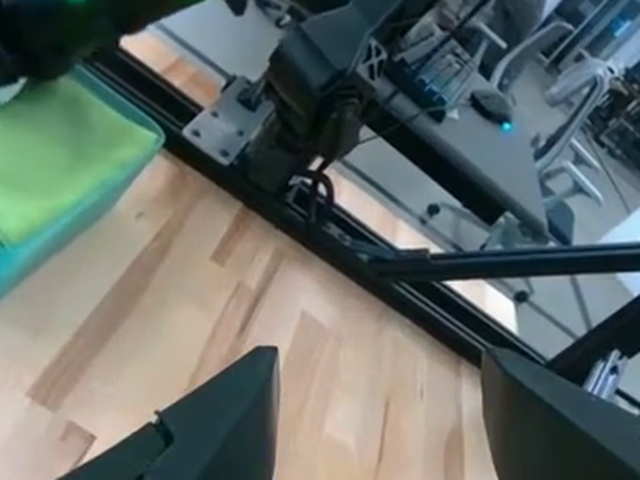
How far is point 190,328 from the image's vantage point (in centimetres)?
40.7

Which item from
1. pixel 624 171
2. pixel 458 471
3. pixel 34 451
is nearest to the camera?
pixel 34 451

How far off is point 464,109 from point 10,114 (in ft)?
2.617

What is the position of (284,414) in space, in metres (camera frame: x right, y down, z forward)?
(-0.024, 0.120, 0.402)

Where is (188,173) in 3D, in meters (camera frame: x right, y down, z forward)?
(-0.115, -0.058, 0.529)

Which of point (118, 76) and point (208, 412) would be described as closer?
point (208, 412)

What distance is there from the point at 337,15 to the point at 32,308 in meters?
0.308

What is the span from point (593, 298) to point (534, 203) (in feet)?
10.024

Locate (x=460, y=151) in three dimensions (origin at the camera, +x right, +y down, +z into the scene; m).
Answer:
(0.201, -0.125, 0.855)

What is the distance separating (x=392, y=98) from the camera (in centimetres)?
83.9

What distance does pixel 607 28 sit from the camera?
4.375 meters

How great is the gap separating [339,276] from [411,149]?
0.351 meters

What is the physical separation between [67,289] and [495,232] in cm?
67.2

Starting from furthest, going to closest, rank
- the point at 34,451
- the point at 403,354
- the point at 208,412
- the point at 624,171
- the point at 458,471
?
the point at 624,171 > the point at 403,354 > the point at 458,471 > the point at 34,451 > the point at 208,412

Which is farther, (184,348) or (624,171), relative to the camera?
(624,171)

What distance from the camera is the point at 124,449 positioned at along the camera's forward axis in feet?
0.219

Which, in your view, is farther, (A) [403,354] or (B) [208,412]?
(A) [403,354]

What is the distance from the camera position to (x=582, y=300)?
3.499 meters

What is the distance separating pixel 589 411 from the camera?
3.00 inches

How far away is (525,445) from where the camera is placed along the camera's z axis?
85mm

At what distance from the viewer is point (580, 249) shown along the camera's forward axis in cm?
52.9

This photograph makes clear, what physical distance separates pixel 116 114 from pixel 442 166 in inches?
21.37

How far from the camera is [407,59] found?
0.895 m
